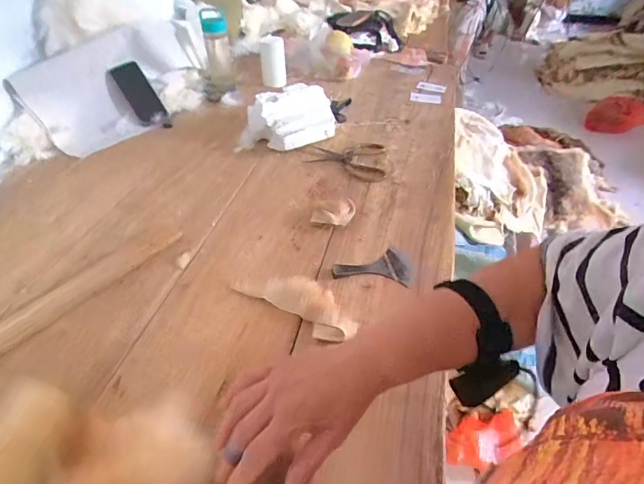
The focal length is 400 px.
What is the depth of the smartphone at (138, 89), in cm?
100.3
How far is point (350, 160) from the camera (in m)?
0.867
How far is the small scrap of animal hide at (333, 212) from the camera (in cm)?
73.3
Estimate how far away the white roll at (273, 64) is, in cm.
112.5
